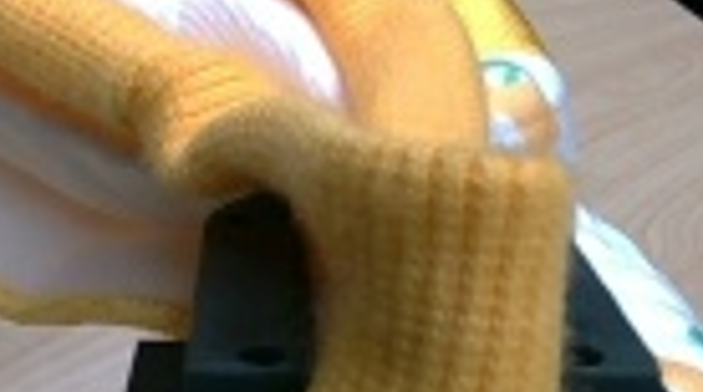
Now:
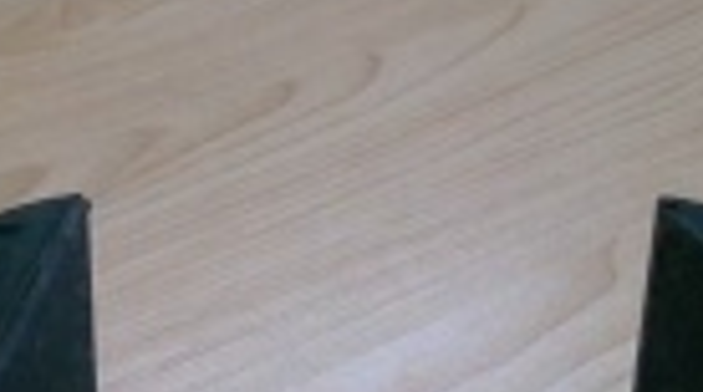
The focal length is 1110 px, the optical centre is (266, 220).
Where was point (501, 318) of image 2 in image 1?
out of view
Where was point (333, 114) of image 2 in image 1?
hidden
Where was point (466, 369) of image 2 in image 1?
out of view
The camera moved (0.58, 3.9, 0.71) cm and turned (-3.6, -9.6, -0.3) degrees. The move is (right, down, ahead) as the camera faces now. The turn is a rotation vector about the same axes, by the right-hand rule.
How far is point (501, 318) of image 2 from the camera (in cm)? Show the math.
In image 1: out of view, so can't triangulate
Estimated depth ≈ 29.6 cm
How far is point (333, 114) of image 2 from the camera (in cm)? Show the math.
In image 1: hidden, so can't triangulate
Estimated depth ≈ 34.0 cm
